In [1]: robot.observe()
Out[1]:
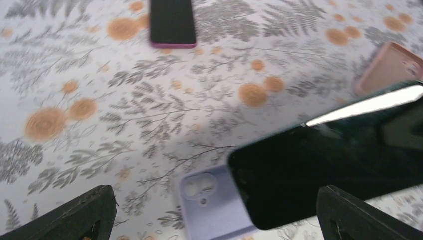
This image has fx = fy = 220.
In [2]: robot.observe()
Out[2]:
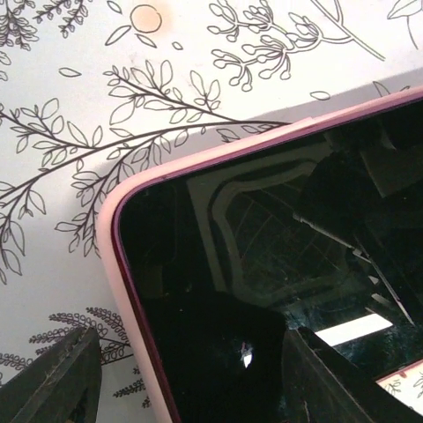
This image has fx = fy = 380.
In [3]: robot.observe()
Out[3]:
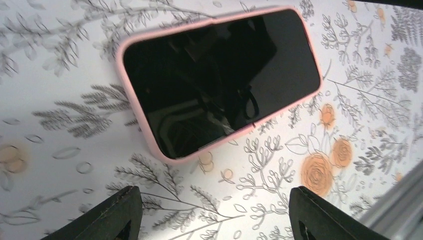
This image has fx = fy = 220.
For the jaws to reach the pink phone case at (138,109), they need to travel 4.3 centimeters left, 2.6 centimeters up and 3.8 centimeters forward.
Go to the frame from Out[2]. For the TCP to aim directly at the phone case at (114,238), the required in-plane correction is 1.9 centimeters left and 2.7 centimeters up.
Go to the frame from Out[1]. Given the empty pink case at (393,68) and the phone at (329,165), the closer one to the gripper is the phone.
